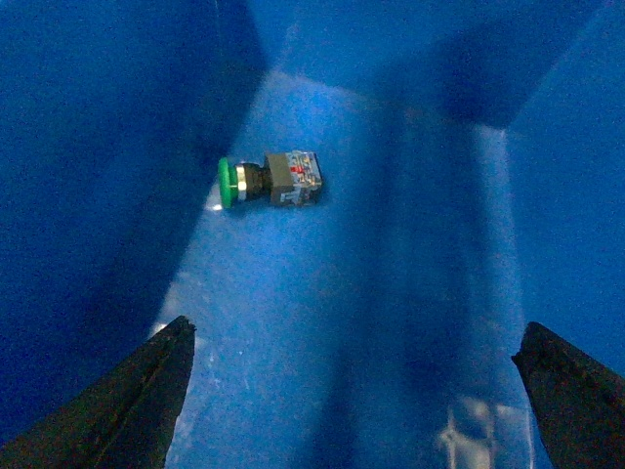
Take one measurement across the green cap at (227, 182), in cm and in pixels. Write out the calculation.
Physical size ~ 3.9 cm
Endpoints: (225, 158), (230, 207)
Apparent size = sqrt((230 - 225)**2 + (207 - 158)**2) = 49 px
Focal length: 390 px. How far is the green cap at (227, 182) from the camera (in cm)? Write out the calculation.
Depth = focal length * physical size / apparent size = 390 * 3.9 / 49 = 31.0 cm
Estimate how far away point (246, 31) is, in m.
0.38
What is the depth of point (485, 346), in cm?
30.3
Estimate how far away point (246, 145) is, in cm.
36.3
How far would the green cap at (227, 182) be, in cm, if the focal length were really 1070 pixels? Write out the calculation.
Depth = focal length * physical size / apparent size = 1070 * 3.9 / 49 = 85.2 cm
